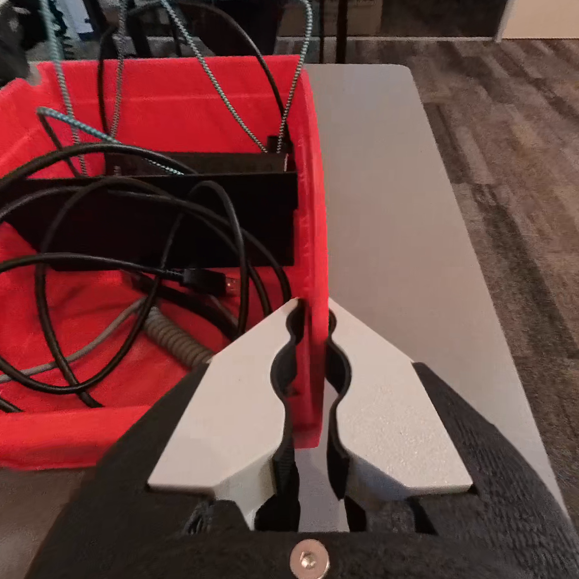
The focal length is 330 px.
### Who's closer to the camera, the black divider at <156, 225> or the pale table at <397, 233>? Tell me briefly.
The black divider is closer to the camera.

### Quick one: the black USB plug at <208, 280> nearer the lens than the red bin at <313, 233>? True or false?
false

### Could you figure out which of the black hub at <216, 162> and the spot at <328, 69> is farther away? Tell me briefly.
Probably the spot at <328, 69>.

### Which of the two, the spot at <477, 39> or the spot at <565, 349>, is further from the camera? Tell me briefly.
The spot at <477, 39>, I'd say.

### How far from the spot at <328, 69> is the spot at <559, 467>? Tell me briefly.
roughly 103cm

